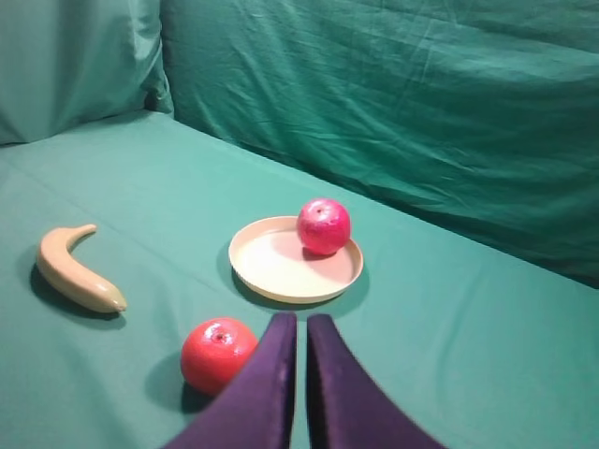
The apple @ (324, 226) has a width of 7.9 cm.
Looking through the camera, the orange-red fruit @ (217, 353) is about 42.8 cm away.
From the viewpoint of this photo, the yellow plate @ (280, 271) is 64.7 cm away.
